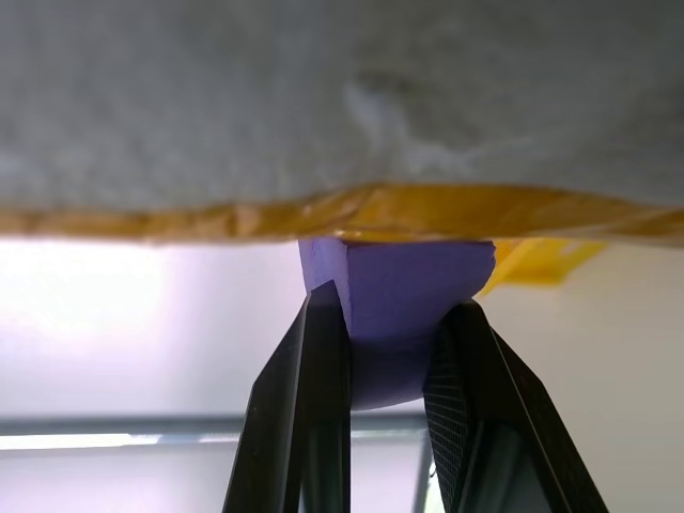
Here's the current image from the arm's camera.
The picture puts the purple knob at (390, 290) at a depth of 3 inches.
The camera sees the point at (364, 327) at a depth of 3 inches.
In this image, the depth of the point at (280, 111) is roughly 2 inches.
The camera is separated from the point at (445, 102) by 2 inches.
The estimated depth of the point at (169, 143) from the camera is 2 inches.
